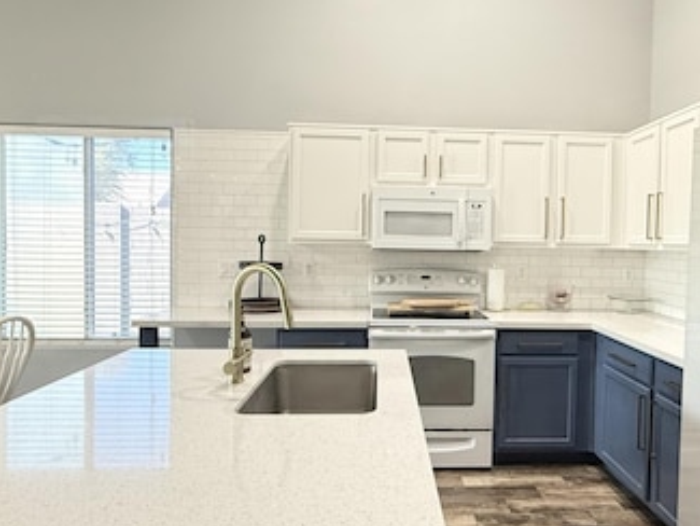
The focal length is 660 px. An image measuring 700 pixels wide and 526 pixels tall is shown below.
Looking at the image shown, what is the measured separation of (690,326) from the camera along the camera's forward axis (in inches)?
79.2

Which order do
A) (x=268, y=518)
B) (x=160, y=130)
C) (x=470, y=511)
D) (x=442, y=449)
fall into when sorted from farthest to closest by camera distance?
(x=160, y=130)
(x=442, y=449)
(x=470, y=511)
(x=268, y=518)

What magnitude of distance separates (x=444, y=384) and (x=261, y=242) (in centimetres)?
151

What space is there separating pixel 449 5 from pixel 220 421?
142 inches

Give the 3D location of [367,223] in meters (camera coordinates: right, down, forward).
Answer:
(0.12, -0.24, 4.02)

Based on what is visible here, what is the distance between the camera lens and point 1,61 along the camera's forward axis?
4401 millimetres

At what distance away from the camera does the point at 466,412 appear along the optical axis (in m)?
3.69

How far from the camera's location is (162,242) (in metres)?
4.49

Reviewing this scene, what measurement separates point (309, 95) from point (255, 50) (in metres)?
0.44

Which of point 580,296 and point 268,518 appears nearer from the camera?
point 268,518

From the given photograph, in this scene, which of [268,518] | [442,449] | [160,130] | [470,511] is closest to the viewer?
[268,518]

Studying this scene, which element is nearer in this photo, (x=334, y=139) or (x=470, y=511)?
(x=470, y=511)

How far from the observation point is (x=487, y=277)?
4.28 metres

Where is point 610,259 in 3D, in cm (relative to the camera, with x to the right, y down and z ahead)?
(177, -2, 429)

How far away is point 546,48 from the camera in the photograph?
14.0ft

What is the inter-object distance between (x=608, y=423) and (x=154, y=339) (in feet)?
8.54

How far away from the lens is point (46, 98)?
4409 millimetres

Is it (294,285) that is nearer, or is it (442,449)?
(442,449)

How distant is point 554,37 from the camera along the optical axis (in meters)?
4.27

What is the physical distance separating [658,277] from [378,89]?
2.18 meters

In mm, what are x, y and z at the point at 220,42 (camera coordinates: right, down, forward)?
(-803, -1411, 4358)

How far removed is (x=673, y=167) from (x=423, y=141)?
1.44 meters

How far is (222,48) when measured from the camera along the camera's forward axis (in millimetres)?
4356
